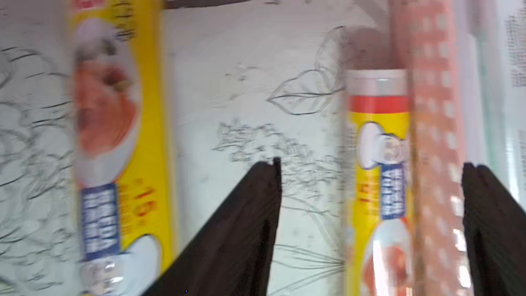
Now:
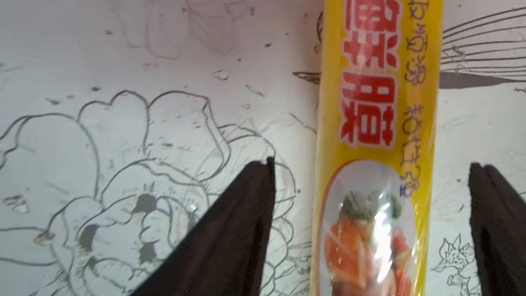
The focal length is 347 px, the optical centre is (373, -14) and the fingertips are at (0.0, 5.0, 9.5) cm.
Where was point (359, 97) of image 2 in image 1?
out of view
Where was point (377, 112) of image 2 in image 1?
out of view
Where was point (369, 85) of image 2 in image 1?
out of view
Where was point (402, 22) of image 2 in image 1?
out of view
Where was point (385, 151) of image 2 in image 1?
[98, 10]
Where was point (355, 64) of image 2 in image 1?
out of view
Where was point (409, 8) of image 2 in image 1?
out of view
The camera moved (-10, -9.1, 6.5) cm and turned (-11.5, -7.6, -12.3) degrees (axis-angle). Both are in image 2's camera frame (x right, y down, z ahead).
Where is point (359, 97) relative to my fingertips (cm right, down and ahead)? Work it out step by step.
Same point in image 1: out of view, so can't triangulate
Depth ≈ 9.2 cm
Right of the camera ≈ -0.4 cm
Down from the camera ≈ 2.8 cm
From the fingertips = (right, down, depth) − fingertips = (-0.4, 2.8, 9.2) − (0.0, 5.0, 9.5) = (-0.4, -2.2, -0.3) cm
Between the fingers? no
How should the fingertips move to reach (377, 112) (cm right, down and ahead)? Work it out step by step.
Same point in image 1: out of view, so can't triangulate
Depth ≈ 9.2 cm
Right of the camera ≈ 0.1 cm
Down from the camera ≈ 3.1 cm
From the fingertips = (right, down, depth) − fingertips = (0.1, 3.1, 9.2) − (0.0, 5.0, 9.5) = (0.1, -1.9, -0.3) cm
Between the fingers? no
